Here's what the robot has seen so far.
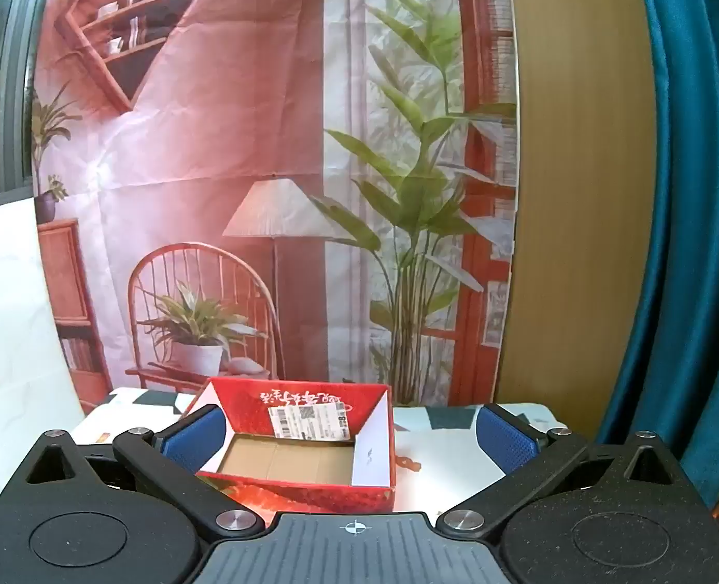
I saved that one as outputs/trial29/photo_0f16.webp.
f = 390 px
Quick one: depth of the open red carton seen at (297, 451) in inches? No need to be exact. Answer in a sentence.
The camera is 26 inches from the open red carton seen at (297, 451).
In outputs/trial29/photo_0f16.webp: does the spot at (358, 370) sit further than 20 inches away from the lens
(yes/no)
Yes
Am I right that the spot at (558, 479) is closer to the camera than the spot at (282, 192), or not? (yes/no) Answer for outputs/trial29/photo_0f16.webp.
Yes
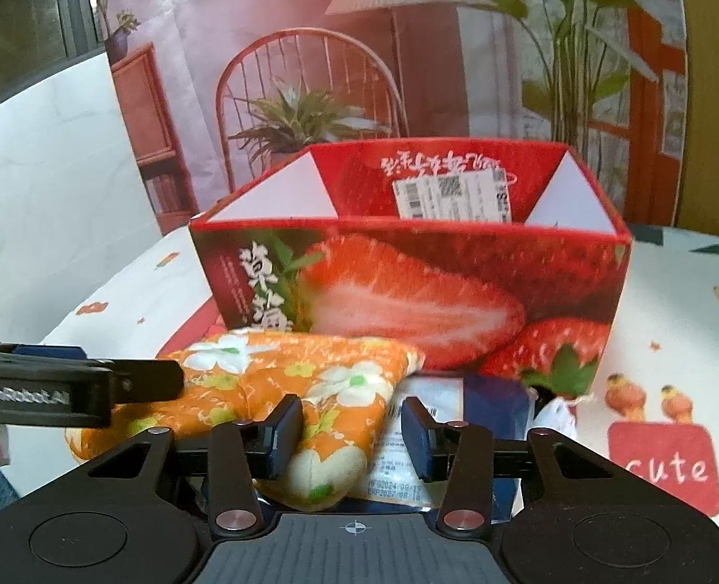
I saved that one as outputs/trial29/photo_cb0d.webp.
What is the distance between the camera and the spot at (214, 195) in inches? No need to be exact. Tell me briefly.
Approximately 37 inches.
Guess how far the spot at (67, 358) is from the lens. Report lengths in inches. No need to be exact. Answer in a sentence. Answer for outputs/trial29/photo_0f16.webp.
It's roughly 40 inches from the lens.
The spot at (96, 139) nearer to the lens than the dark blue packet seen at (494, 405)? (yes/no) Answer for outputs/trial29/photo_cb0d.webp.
No
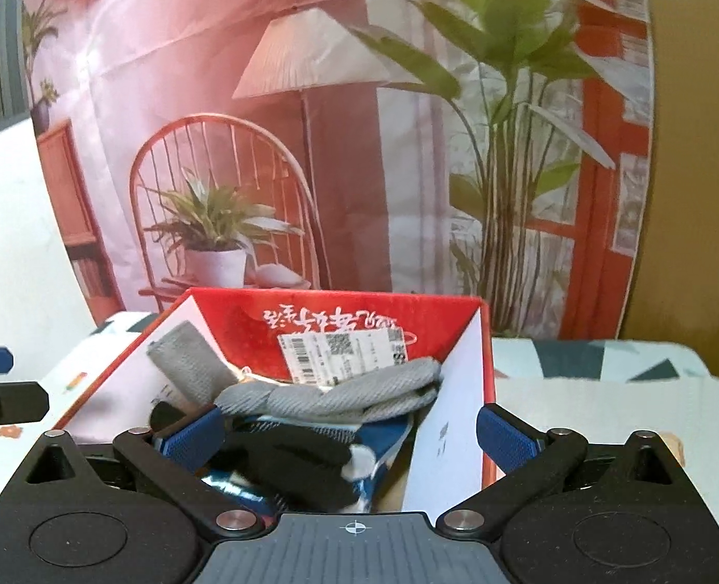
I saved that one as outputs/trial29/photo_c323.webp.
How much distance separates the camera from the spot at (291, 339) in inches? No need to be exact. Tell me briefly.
Somewhere near 17 inches.
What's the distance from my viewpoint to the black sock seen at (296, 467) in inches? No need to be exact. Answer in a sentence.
It's 10 inches away.
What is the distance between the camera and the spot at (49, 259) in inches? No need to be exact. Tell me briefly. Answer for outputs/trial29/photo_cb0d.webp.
40 inches from the camera.
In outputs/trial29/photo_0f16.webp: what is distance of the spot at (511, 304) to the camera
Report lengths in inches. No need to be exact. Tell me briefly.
Roughly 33 inches.
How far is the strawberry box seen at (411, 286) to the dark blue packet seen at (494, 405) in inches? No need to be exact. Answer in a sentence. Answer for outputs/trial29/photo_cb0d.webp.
I'd say 4 inches.
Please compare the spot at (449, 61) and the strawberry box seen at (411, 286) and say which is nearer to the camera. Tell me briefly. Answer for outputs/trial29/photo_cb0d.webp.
Should be the strawberry box seen at (411, 286).
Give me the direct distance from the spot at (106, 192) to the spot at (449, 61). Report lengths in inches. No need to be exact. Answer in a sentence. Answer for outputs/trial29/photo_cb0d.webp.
That's roughly 45 inches.
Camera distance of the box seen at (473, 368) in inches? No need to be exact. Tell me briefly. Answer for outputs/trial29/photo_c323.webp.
Around 12 inches.
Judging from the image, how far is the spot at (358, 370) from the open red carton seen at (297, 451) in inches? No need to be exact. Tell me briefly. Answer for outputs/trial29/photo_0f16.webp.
About 13 inches apart.
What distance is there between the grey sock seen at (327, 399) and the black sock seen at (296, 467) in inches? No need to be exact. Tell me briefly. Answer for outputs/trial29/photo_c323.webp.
Looks like 4 inches.
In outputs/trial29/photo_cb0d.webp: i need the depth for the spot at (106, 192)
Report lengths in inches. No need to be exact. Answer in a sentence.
That's 43 inches.
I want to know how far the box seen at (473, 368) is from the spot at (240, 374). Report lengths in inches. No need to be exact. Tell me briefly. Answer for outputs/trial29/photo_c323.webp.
Roughly 12 inches in a straight line.
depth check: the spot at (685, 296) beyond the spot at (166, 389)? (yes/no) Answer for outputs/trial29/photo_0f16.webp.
No
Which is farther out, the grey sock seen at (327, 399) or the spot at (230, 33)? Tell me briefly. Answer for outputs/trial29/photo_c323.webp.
The spot at (230, 33), by depth.
